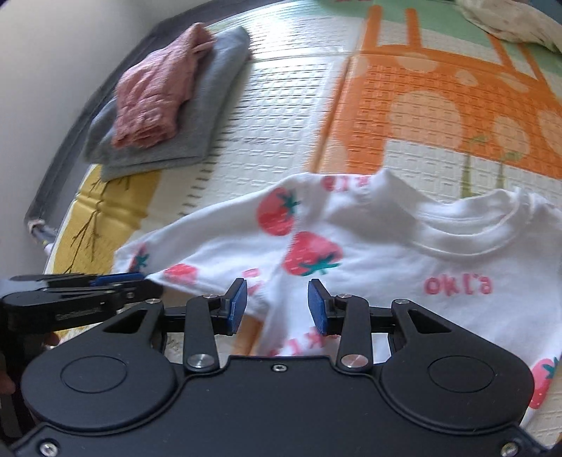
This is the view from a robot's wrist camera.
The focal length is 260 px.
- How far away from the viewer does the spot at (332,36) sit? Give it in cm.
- I'd say 33.9 cm.
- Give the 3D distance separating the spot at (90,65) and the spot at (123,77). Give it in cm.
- Estimated: 129.7 cm.
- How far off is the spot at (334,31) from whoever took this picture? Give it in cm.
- About 34.4 cm.
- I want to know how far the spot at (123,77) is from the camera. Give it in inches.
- Estimated at 12.6 in.
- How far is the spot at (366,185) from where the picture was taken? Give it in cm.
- Roughly 18.0 cm from the viewpoint.
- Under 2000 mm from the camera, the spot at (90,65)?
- Yes.
